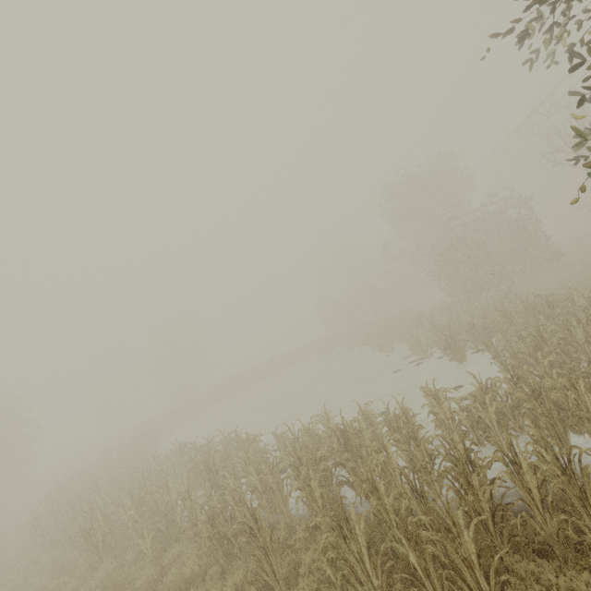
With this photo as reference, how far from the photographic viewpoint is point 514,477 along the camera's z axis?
14.4 ft

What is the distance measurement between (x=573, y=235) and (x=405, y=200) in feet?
70.4

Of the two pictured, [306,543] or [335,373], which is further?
[335,373]

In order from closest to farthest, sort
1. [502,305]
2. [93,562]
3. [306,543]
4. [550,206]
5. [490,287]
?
[306,543] < [93,562] < [502,305] < [490,287] < [550,206]

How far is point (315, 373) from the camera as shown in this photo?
27.7 m

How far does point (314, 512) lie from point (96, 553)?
782 centimetres

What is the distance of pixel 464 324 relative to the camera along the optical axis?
1403 centimetres

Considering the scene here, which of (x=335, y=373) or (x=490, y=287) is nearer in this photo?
(x=490, y=287)

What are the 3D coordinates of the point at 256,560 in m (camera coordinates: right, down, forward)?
(-0.87, 5.85, 6.52)

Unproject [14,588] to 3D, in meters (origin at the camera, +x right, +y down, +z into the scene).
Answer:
(-10.10, 10.53, 10.61)

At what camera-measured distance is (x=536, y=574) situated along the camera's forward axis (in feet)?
13.2

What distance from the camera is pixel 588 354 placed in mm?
8516

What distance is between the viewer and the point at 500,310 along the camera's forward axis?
1263 cm

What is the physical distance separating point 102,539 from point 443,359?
52.7 feet

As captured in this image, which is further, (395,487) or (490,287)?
(490,287)

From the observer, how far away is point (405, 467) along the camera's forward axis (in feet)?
20.5

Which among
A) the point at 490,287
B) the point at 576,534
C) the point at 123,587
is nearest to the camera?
the point at 576,534

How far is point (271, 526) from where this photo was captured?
810 cm

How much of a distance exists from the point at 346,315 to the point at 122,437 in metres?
28.2

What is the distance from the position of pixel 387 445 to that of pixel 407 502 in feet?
3.70
